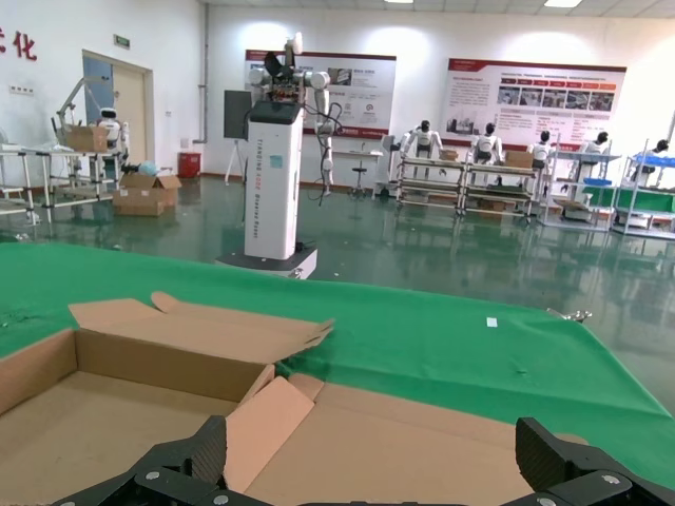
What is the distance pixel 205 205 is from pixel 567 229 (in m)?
4.793

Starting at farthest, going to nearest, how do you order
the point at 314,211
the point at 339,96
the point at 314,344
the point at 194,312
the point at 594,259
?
the point at 339,96 → the point at 314,211 → the point at 594,259 → the point at 194,312 → the point at 314,344

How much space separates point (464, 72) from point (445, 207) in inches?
80.20

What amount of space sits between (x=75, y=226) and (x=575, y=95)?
658.5 centimetres

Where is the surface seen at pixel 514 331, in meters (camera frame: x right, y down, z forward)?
(0.282, 0.123, 0.665)

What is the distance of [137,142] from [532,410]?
6.737 m

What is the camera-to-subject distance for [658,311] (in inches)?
116.94

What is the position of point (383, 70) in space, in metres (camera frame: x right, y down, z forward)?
(0.659, -2.805, 6.223)

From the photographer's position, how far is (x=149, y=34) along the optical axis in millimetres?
5897

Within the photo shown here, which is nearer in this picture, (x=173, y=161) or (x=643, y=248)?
(x=643, y=248)

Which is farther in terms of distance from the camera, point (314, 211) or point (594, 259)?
point (314, 211)

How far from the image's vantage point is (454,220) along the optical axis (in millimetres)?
5446

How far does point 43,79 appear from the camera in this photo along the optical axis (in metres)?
4.715

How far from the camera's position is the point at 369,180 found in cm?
656.6

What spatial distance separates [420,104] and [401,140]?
684 mm

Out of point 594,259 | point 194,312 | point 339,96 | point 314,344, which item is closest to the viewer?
point 314,344

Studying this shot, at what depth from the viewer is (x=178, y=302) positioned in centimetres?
70.3

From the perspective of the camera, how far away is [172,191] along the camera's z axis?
5.192m

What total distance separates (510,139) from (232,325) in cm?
643.9

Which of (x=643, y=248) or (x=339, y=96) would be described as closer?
(x=643, y=248)

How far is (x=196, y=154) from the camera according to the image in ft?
22.936

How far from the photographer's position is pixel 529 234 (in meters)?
5.026

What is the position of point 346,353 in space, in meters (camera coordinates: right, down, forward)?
(0.009, 0.135, 0.569)
